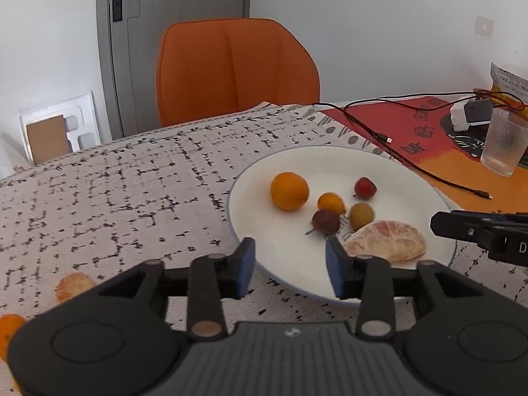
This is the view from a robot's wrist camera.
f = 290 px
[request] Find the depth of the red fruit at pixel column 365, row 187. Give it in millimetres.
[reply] Maybe 293 mm.
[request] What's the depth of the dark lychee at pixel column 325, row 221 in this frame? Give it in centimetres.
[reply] 25.1 cm or so.
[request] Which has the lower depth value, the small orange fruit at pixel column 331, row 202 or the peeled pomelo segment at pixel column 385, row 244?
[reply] The peeled pomelo segment is closer.
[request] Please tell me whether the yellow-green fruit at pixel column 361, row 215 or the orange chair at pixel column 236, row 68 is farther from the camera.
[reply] The orange chair lies farther out.
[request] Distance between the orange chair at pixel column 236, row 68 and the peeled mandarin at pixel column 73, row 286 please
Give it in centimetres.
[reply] They're about 69.4 cm apart.
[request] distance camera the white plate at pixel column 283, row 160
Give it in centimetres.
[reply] Somewhere near 30.7 cm.
